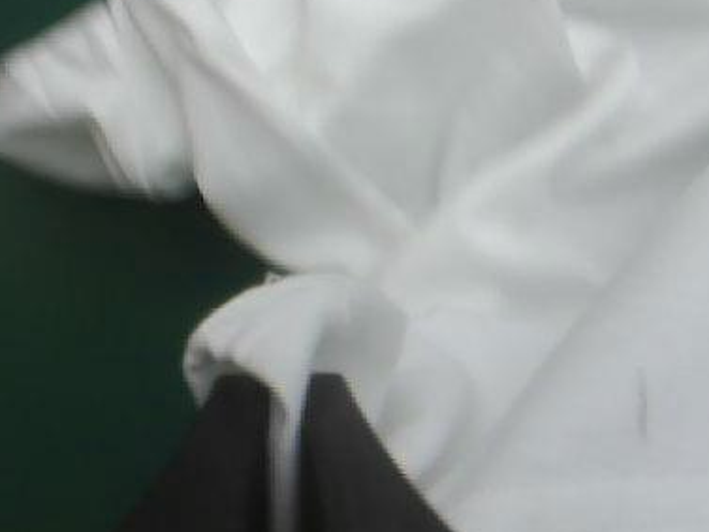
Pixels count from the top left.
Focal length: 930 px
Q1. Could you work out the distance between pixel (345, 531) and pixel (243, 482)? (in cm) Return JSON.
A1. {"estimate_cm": 1.2}

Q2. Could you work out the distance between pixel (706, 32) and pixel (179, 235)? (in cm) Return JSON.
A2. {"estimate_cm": 16.6}

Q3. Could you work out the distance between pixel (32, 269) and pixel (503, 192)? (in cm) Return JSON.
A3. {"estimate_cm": 15.1}

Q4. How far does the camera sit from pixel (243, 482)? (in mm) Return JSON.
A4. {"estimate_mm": 90}

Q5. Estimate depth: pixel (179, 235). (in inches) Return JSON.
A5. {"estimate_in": 11.4}

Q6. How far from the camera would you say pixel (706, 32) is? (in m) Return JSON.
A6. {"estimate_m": 0.274}

